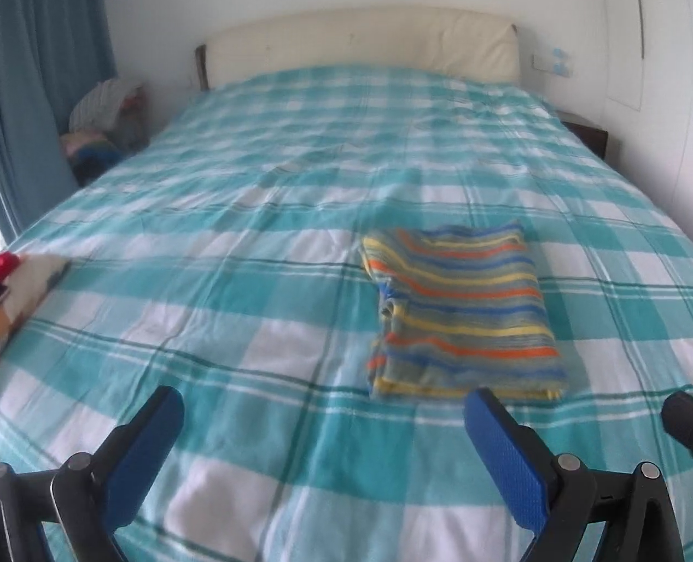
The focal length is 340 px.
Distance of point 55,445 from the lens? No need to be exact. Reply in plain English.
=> As far as I can tell, point 55,445 is 8 inches from the camera.
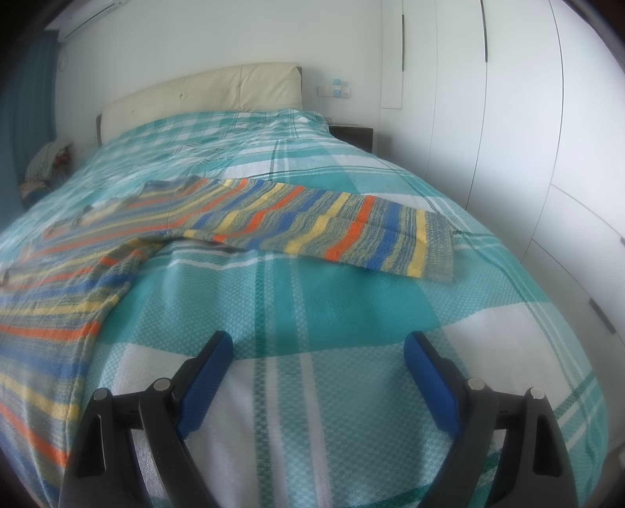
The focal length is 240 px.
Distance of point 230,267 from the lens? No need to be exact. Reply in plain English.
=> As far as I can tell, point 230,267 is 6 inches from the camera.
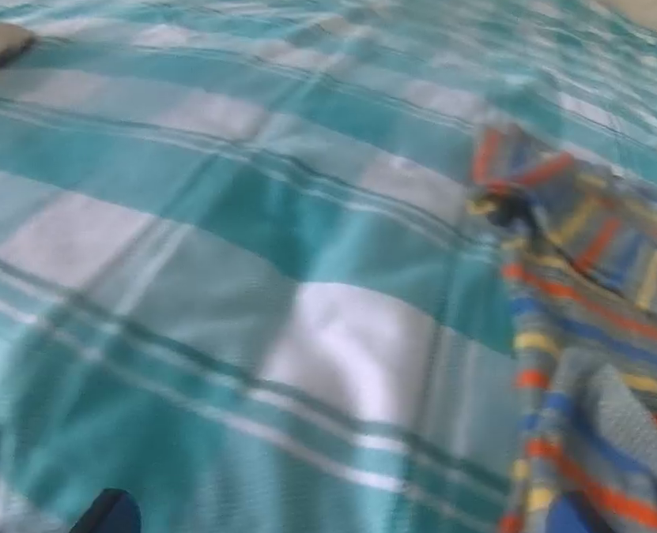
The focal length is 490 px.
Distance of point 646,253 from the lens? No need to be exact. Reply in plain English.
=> As far as I can tell, point 646,253 is 13 inches from the camera.
